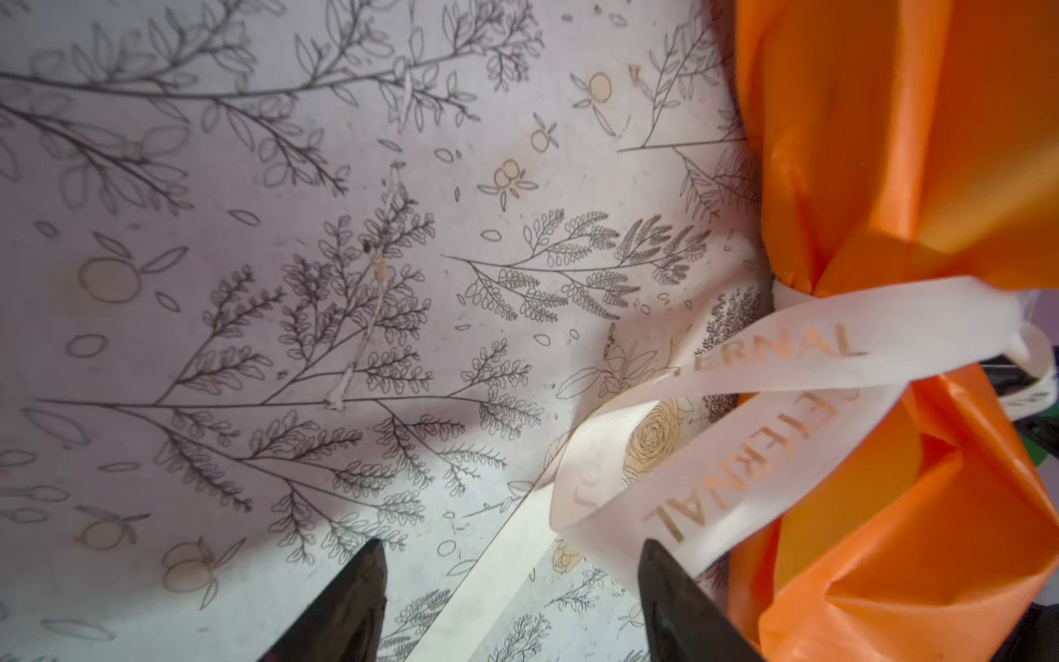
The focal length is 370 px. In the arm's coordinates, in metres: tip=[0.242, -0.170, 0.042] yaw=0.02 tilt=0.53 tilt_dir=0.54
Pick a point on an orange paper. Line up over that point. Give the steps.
Orange paper: at (899, 100)
Spot straight below the gripper: (461, 486)
Gap right in the image: about 0.118 m
Gap up in the image: about 0.113 m
Image right, in the arm's axes = (cos(yaw), sin(yaw)) = (cos(0.02), sin(0.02)) = (1.000, 0.020)
Image up, in the arm's axes = (-sin(yaw), cos(yaw)) = (-0.020, 1.000)
Move = gap right * image right + gap up * image up = 0.118 * (1.000, 0.020) + 0.113 * (-0.020, 1.000) = (0.116, 0.115) m
New position = tip + move = (0.242, -0.170) + (0.116, 0.115) = (0.358, -0.055) m
Length of the move = sqrt(0.116^2 + 0.115^2) = 0.163 m
Lined up before moving (within 0.02 m)? 0.163 >= 0.02, so no
